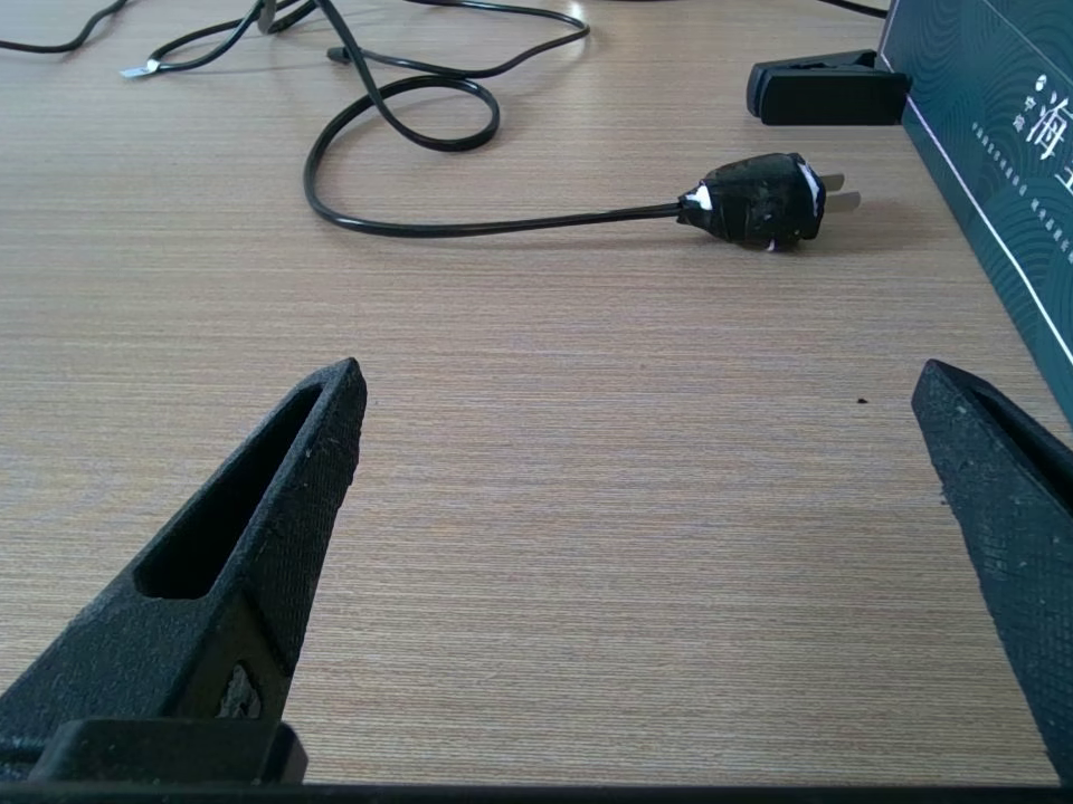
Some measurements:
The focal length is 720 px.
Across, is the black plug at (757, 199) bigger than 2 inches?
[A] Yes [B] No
[B] No
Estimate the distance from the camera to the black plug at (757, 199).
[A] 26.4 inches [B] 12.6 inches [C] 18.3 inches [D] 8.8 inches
[D] 8.8 inches
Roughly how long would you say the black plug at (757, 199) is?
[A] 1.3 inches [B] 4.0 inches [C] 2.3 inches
[C] 2.3 inches
